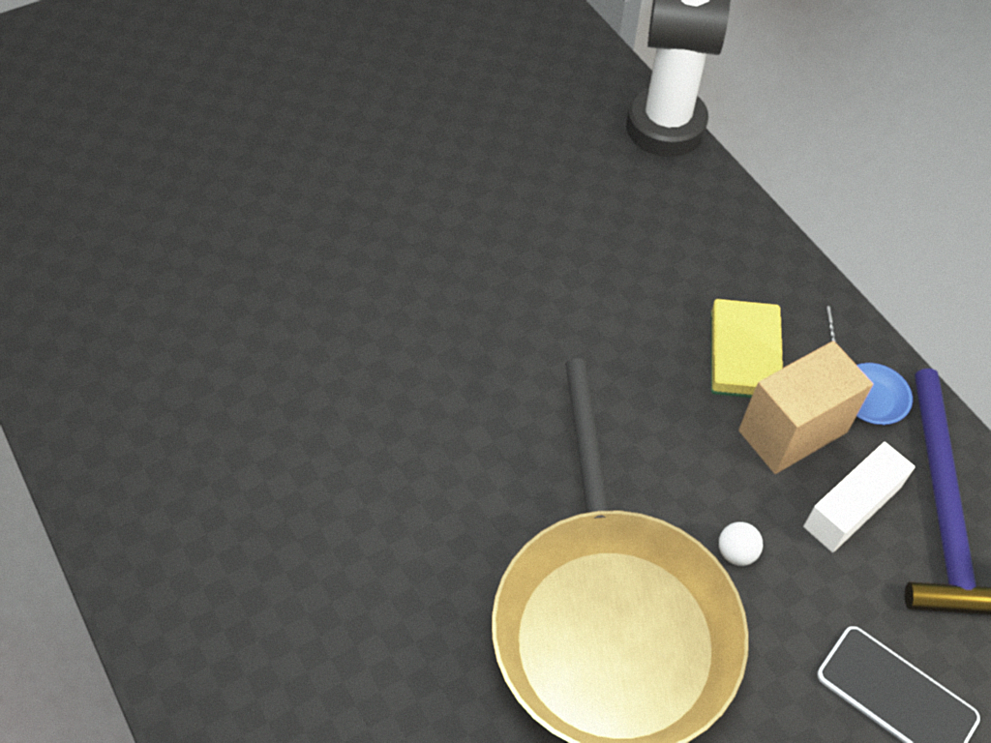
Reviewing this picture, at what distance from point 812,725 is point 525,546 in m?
0.316

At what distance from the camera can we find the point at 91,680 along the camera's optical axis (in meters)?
1.889

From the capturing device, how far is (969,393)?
7.359 feet

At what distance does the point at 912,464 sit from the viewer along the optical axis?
1.206 meters

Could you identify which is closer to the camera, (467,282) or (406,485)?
(406,485)

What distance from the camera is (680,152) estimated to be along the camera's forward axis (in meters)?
1.490

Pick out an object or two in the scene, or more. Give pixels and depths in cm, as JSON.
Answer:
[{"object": "pan", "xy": [617, 618], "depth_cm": 115.1}, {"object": "block", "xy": [858, 496], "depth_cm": 118.4}]

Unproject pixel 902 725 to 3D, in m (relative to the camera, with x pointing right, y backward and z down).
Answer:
(0.379, -1.097, 0.329)

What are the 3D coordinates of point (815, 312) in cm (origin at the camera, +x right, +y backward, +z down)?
(37.2, -136.9, -6.8)

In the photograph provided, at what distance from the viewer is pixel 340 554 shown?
46.60 inches

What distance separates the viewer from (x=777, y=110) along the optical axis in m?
2.648

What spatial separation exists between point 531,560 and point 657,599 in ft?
0.430

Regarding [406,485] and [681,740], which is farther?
[406,485]

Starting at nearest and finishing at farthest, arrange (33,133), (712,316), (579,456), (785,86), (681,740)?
(681,740), (579,456), (712,316), (33,133), (785,86)

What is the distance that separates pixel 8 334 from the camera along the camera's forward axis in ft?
4.328

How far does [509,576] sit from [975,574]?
0.476 metres

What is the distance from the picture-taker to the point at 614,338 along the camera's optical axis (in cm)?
134.1

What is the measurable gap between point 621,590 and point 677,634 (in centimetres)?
6.8
